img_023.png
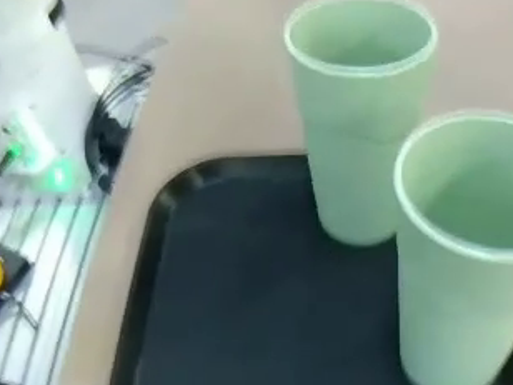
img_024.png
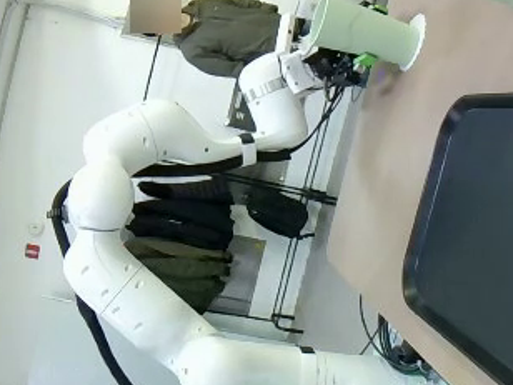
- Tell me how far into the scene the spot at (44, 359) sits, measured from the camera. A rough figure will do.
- Close to 408cm.
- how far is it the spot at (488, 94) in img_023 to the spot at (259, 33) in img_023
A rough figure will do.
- About 25cm apart.
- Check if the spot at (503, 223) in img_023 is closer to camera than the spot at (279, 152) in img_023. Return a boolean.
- true
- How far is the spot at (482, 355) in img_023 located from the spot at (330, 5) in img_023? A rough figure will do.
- It comes to 22cm.
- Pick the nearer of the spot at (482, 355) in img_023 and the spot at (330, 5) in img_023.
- It's the spot at (482, 355) in img_023.
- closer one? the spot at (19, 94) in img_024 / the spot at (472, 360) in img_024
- the spot at (472, 360) in img_024
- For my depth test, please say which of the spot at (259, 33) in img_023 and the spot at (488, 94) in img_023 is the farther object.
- That would be the spot at (259, 33) in img_023.
